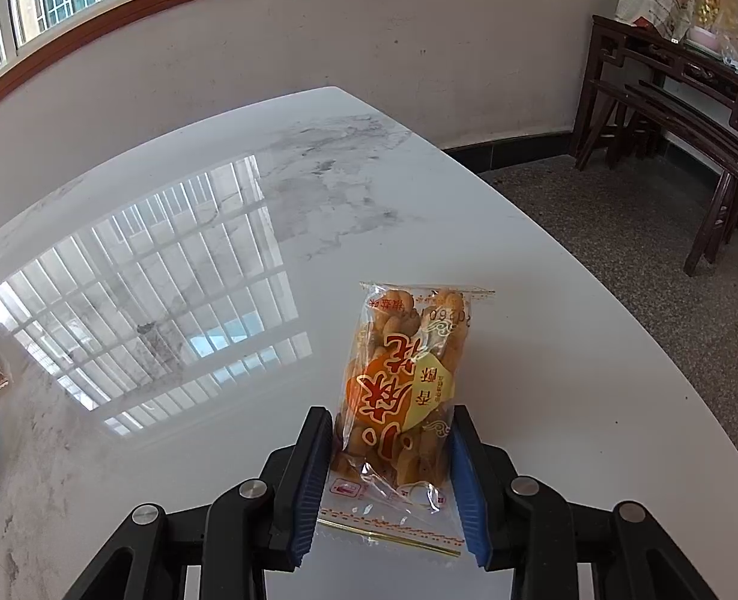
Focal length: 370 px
Measured in 3D, the distance from the white table seen at (x=538, y=373) to point (x=281, y=68) is 1.07 m.
With point (x=441, y=529) set to zero depth, the white table seen at (x=538, y=373) sits at 0.04 m.
Of the two, point (x=281, y=68) and point (x=648, y=181), the one nearest the camera is point (x=281, y=68).
